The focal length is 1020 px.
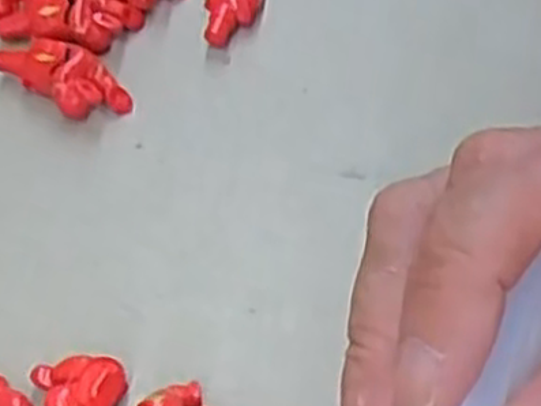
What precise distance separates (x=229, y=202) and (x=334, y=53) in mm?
61

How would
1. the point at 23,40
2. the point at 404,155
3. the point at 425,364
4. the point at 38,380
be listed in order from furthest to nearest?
the point at 23,40, the point at 404,155, the point at 38,380, the point at 425,364

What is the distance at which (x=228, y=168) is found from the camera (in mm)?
301

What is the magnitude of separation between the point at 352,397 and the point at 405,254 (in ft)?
0.093

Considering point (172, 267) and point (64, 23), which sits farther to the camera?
point (64, 23)

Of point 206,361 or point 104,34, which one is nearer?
point 206,361

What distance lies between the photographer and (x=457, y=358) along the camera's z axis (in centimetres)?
16.2

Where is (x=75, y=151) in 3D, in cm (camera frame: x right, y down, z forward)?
(-5.7, -1.5, 30.8)

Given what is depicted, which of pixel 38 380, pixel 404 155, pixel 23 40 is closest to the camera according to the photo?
pixel 38 380

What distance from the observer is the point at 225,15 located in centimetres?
32.1

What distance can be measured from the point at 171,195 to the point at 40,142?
0.045m

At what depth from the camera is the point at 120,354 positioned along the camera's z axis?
0.886 feet

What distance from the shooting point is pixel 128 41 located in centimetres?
33.1

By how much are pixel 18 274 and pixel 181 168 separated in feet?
0.179

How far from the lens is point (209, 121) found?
0.311 metres

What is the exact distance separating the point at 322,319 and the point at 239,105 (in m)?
0.078

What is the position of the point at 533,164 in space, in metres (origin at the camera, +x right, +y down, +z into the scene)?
(0.044, -0.007, 0.169)

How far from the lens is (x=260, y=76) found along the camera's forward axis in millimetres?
318

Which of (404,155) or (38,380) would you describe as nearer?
(38,380)

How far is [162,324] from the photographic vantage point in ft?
0.896

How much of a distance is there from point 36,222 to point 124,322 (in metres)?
0.044

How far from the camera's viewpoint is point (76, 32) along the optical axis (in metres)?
0.321

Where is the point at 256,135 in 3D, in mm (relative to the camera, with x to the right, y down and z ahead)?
(-4, -20, 307)
